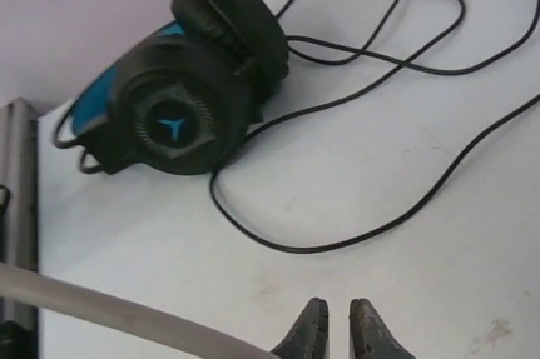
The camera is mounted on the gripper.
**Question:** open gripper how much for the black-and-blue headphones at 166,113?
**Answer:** Approximately 9.6 centimeters.

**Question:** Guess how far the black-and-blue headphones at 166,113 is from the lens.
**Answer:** It's about 36.7 centimeters away.

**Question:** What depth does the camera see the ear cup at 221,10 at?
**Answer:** Depth: 38.5 centimeters.

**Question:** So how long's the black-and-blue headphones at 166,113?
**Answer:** It's 17.3 centimeters long.

